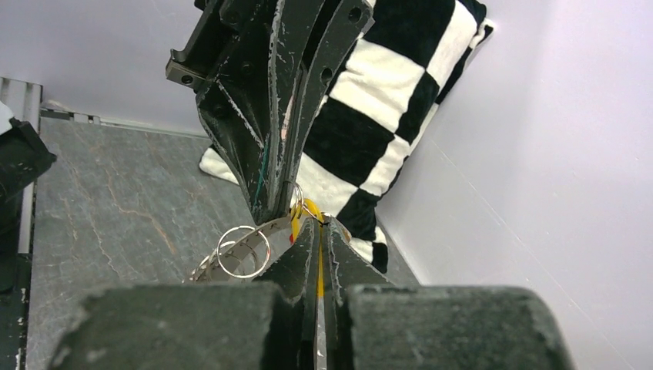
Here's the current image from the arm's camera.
In the depth comparison of the surface at 644,186 and the surface at 506,41, the closer one is the surface at 644,186.
The camera's distance to the surface at 440,43 comes out to 26 inches.
Along the camera's viewing axis, the surface at 343,96 is 25 inches out.
Going straight from the surface at 440,43 to the surface at 112,77 covers 26 inches.
In camera coordinates, the surface at 345,121 has a depth of 25 inches.
